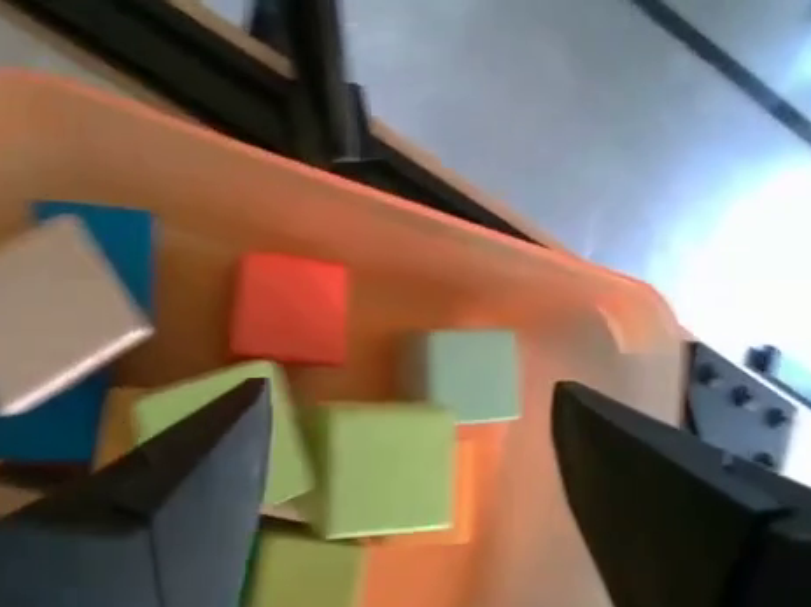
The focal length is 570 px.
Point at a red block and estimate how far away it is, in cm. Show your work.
Location: (293, 289)
Edges: (235, 303), (345, 314)
Apparent size = sqrt((345 - 235)^2 + (314 - 303)^2) = 111 px
Real size: about 3.1 cm
Depth = focal length * real size / apparent size = 570 * 3.1 / 111 = 15.9 cm
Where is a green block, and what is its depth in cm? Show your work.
Location: (382, 445)
Edges: (378, 533), (381, 404)
Apparent size = sqrt((381 - 378)^2 + (533 - 404)^2) = 129 px
Real size: about 3.2 cm
Depth = focal length * real size / apparent size = 570 * 3.2 / 129 = 14.1 cm
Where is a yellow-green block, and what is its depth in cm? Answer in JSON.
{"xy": [305, 597], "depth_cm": 13.8}
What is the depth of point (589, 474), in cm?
9.2
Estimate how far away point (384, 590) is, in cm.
18.7
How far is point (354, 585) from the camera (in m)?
0.144
